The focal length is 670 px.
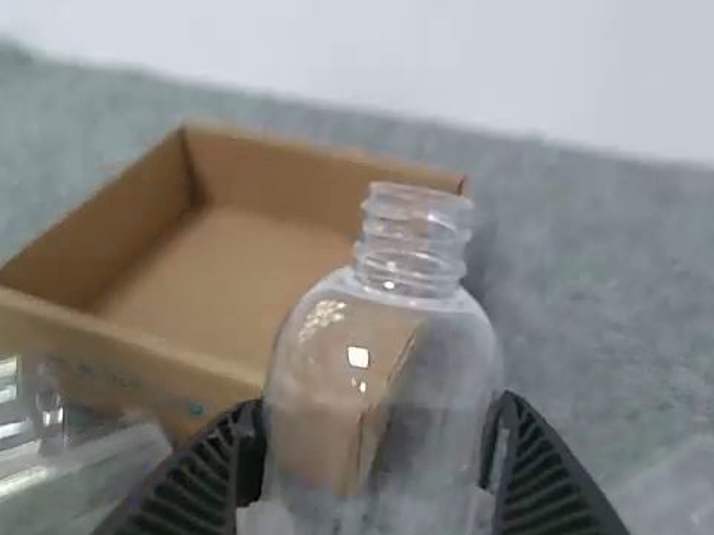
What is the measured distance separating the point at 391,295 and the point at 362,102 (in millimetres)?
392

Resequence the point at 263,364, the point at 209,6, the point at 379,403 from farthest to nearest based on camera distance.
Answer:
the point at 209,6, the point at 263,364, the point at 379,403

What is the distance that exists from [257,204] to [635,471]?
236 mm

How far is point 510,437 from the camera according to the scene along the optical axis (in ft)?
0.378

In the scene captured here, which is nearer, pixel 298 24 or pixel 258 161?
pixel 258 161

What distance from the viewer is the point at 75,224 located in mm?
311

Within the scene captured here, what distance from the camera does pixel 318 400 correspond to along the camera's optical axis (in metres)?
0.117

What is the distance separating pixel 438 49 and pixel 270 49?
0.125 m

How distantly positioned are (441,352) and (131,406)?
0.182m

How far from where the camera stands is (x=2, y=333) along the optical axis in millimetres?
272

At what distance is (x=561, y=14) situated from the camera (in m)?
0.417

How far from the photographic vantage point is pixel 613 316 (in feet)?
1.073

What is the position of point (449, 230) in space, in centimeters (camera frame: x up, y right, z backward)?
(0.7, 1.7, -12.4)

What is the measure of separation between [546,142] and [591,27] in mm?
79

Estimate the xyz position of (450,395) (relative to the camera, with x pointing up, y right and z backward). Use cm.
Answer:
(-2.3, 1.7, -11.9)

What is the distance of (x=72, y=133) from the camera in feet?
1.509

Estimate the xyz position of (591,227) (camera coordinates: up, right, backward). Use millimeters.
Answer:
(23, 136, -385)

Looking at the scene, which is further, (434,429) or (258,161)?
(258,161)

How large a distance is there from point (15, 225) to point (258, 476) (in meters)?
0.313

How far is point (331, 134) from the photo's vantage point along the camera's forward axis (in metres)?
0.468

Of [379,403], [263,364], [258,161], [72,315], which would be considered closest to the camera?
[379,403]

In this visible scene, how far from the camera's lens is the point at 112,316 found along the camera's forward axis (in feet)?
1.064

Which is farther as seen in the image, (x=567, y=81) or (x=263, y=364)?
(x=567, y=81)
